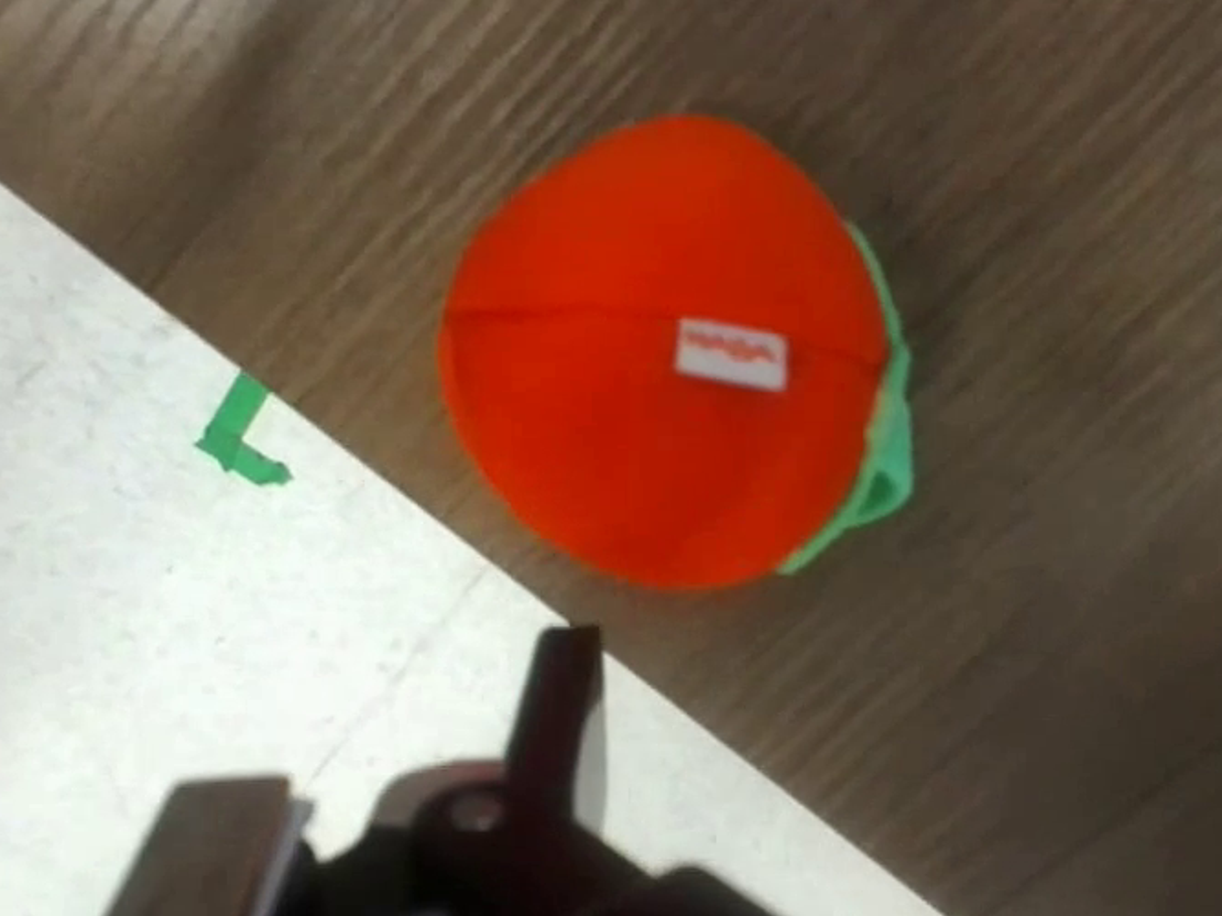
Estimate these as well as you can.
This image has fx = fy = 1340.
Estimate the toy's real width, not how big it looks in the image. approximately 4.9 cm
